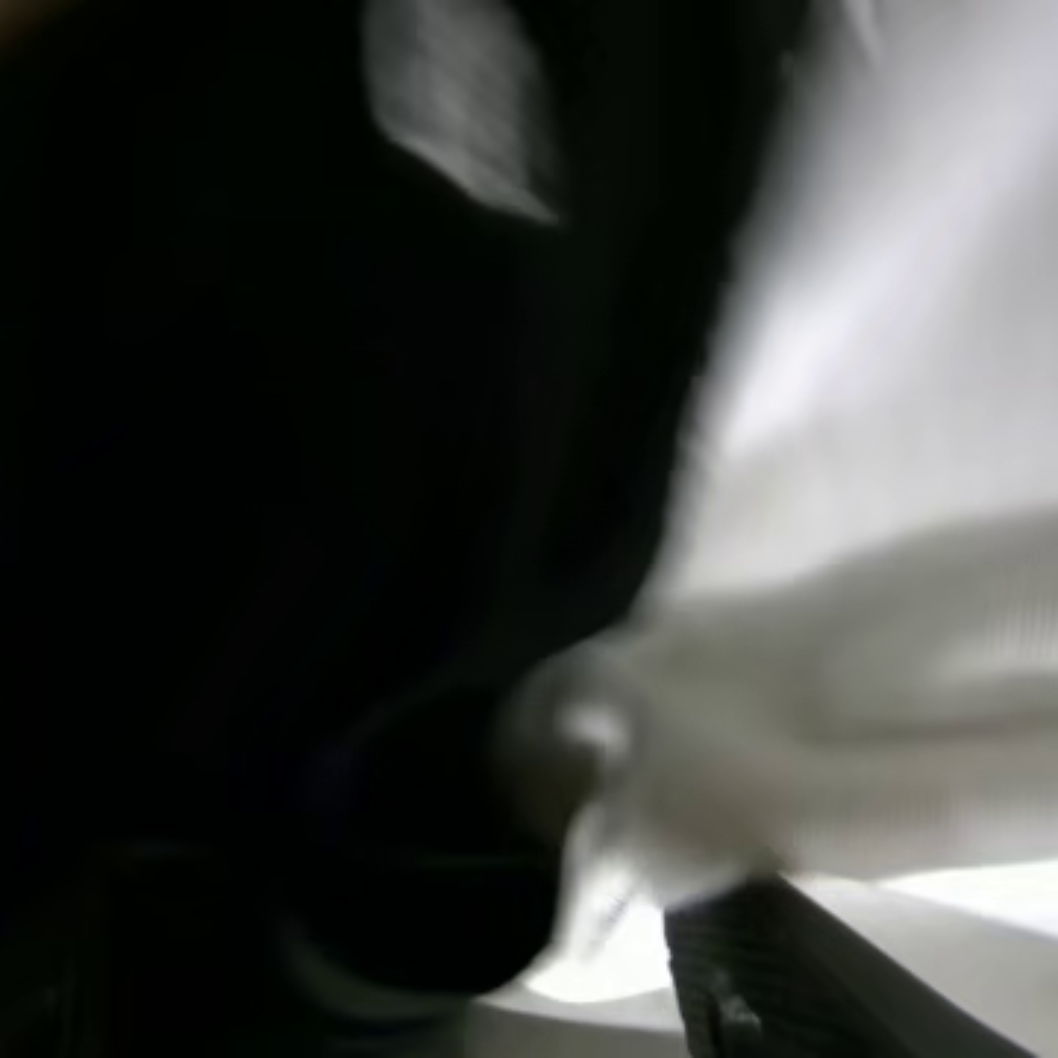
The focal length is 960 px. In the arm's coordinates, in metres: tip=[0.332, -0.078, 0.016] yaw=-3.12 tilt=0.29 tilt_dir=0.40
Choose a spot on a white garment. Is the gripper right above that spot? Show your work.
White garment: at (983, 656)
Spot straight below the gripper: (453, 740)
Gap right in the image ~ 0.052 m
Gap up in the image ~ 0.021 m
Image right, in the arm's axes = (cos(yaw), sin(yaw)) = (cos(-3.12), sin(-3.12)) = (-1.000, -0.022)
Image up, in the arm's axes = (-sin(yaw), cos(yaw)) = (0.022, -1.000)
Move = gap right * image right + gap up * image up = 0.052 * (-1.000, -0.022) + 0.021 * (0.022, -1.000) = (-0.052, -0.022) m
Target = tip + move = (0.332, -0.078) + (-0.052, -0.022) = (0.280, -0.100) m
Distance to move = sqrt((-0.052)**2 + (-0.022)**2) = 0.056 m
Lined up (within 0.02 m)? 0.056 >= 0.02, so no
